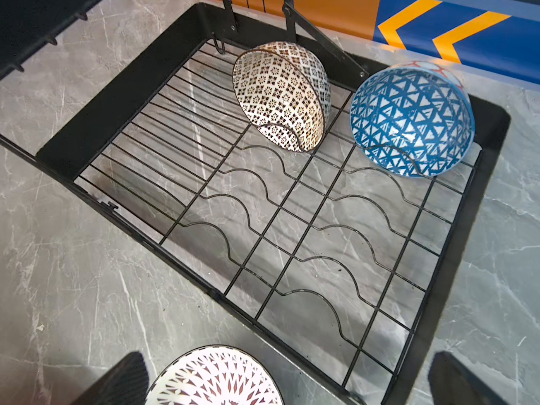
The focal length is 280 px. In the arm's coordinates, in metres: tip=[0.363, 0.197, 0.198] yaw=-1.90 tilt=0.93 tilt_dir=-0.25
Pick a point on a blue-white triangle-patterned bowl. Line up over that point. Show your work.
Blue-white triangle-patterned bowl: pixel (414, 124)
Where the gripper would land: (309, 357)
Gap right in the picture ≈ 0.126 m
Gap up in the picture ≈ 0.219 m
Picture right, in the arm's axes = (cos(yaw), sin(yaw)) = (cos(-1.90), sin(-1.90)) = (-0.323, -0.946)
Picture up, in the arm's axes = (-sin(yaw), cos(yaw)) = (0.946, -0.323)
Move = gap right * picture right + gap up * picture up = 0.126 * (-0.323, -0.946) + 0.219 * (0.946, -0.323) = (0.166, -0.190) m
Goal = tip + move = (0.363, 0.197) + (0.166, -0.190) = (0.529, 0.007) m
Length of the move = sqrt(0.166^2 + (-0.190)^2) = 0.252 m
Lined up already (within 0.02 m)? 0.252 >= 0.02, so no
